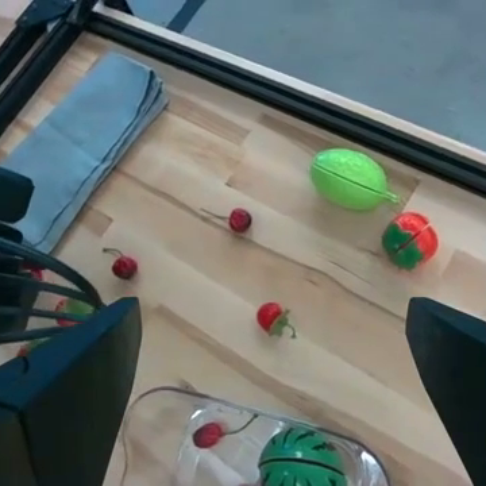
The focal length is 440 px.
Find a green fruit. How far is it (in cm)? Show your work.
Pixel: (351, 178)
Opposite edges: (345, 208), (363, 154)
Size in pixels = sqrt((363 - 345)^2 + (208 - 154)^2) = 57 px
Actual size: about 4.8 cm
Depth = focal length * actual size / size in pixels = 440 * 4.8 / 57 = 37.1 cm
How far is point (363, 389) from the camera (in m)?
0.36
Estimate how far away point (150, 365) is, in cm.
40.1
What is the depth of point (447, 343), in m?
0.09
